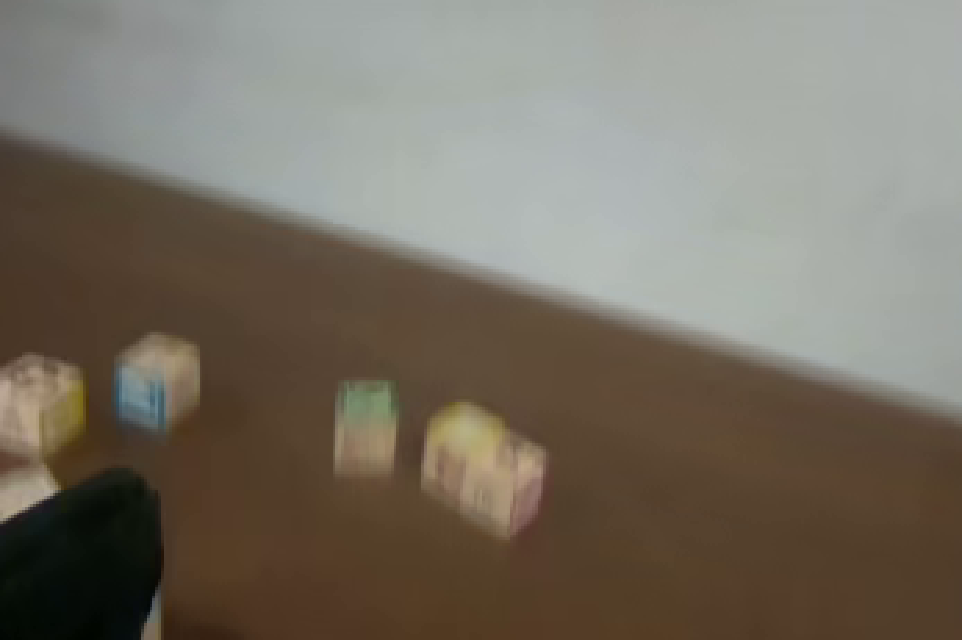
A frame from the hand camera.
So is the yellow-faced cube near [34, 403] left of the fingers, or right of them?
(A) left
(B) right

A

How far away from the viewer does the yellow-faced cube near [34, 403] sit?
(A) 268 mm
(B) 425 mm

B

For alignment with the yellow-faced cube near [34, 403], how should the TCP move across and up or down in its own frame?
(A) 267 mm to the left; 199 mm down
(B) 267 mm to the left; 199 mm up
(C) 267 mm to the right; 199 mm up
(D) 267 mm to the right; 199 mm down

A

